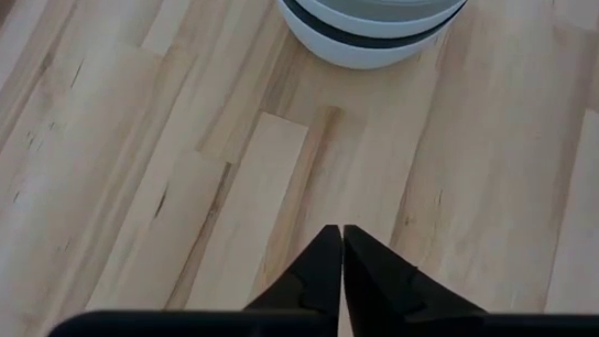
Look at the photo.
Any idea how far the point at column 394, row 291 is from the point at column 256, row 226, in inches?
8.9
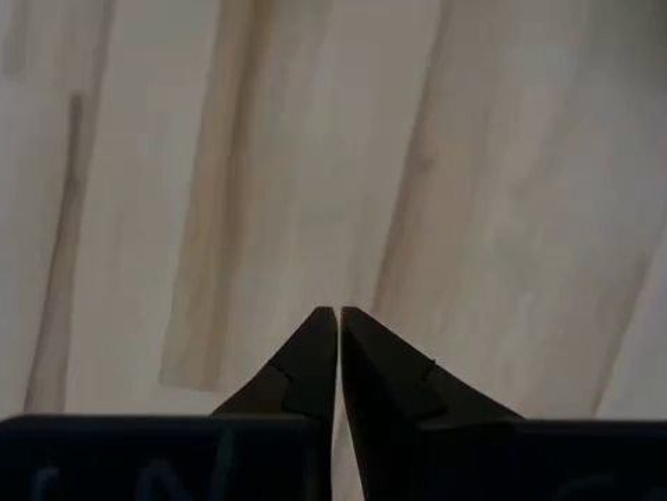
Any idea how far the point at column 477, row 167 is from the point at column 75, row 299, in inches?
7.6
